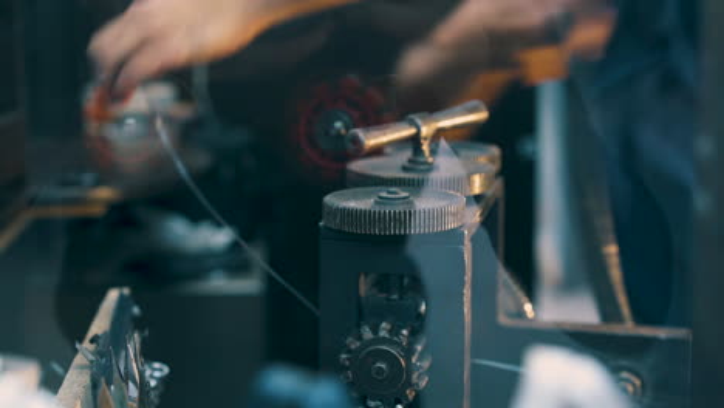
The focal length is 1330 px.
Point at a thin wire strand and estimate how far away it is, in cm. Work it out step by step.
Pixel: (217, 215)
Endpoints: (146, 98), (317, 317)
Apparent size = sqrt((317 - 146)^2 + (317 - 98)^2) = 278 px
Actual size: about 15.9 cm
Depth = focal length * actual size / apparent size = 1330 * 15.9 / 278 = 76.1 cm
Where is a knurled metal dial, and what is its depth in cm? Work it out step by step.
Pixel: (423, 180)
Endpoints: (347, 170), (494, 178)
Apparent size = sqrt((494 - 347)^2 + (178 - 170)^2) = 147 px
Actual size: about 6.9 cm
Depth = focal length * actual size / apparent size = 1330 * 6.9 / 147 = 62.4 cm
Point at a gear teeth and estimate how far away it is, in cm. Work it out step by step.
Pixel: (393, 215)
Endpoints: (322, 212), (464, 210)
Apparent size = sqrt((464 - 322)^2 + (212 - 210)^2) = 142 px
Actual size: about 6.0 cm
Depth = focal length * actual size / apparent size = 1330 * 6.0 / 142 = 56.2 cm
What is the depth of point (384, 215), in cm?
55.8
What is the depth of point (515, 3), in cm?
70.2
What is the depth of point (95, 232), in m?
0.917
